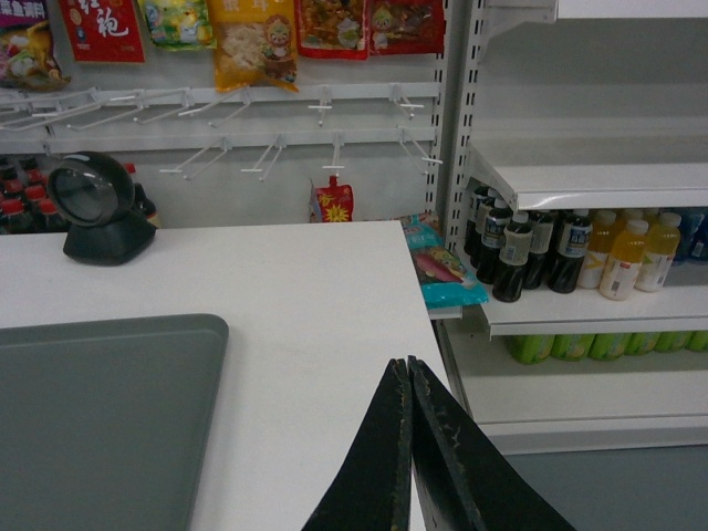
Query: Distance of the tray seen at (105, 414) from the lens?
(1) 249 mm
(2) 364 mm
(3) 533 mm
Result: 2
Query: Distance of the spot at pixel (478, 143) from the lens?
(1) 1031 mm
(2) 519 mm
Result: 1
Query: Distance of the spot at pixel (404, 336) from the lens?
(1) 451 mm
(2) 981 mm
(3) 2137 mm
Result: 1
